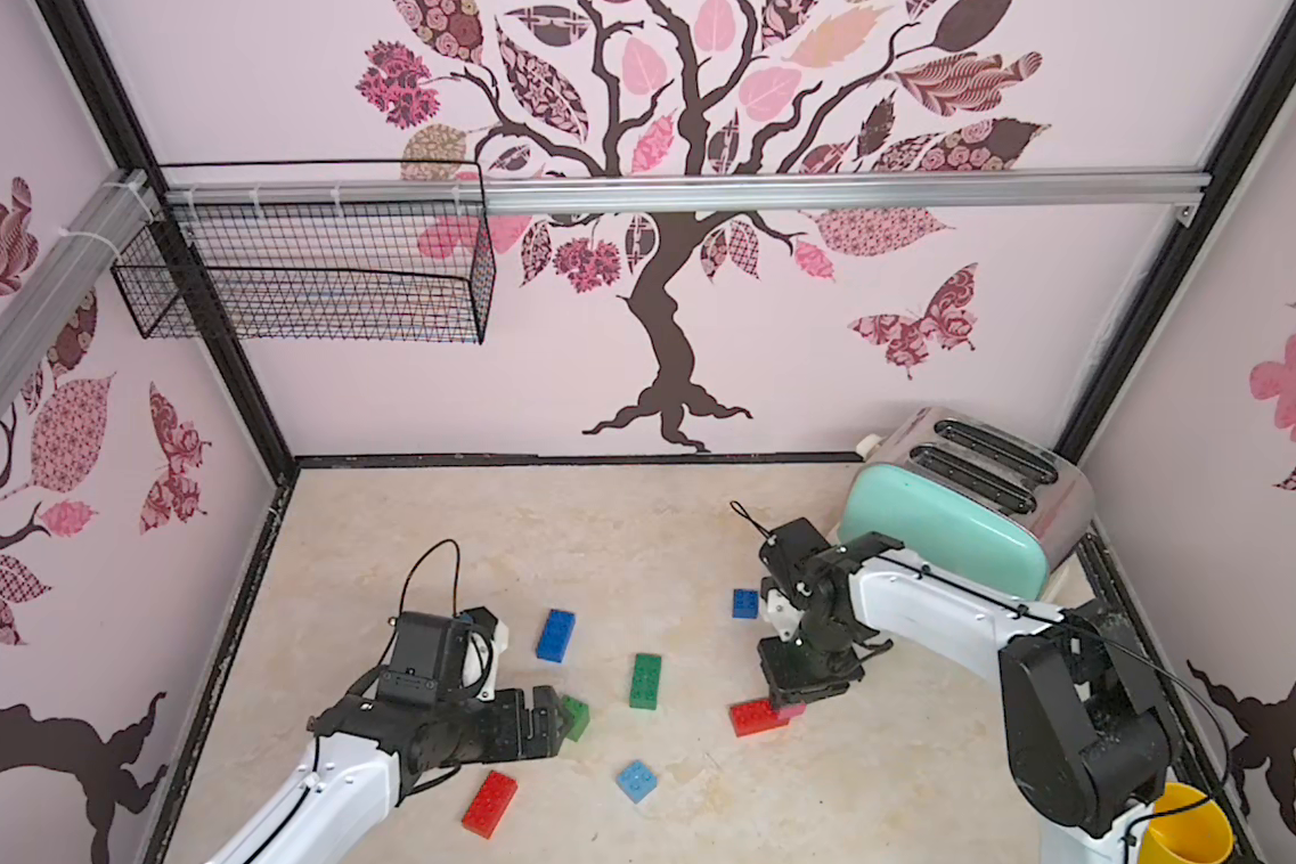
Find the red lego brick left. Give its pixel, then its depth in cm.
(485, 813), 88.3 cm
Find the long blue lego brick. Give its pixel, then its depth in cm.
(555, 644), 101.4 cm
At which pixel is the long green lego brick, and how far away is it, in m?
(644, 668), 1.000 m
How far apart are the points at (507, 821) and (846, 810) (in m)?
0.370
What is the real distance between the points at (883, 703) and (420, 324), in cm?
68.4
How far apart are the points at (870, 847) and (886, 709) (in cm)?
16.7
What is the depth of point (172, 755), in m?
0.990
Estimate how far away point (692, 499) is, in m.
1.192
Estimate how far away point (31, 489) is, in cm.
76.7
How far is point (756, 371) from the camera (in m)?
1.189
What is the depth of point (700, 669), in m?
1.017
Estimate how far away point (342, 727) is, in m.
0.600
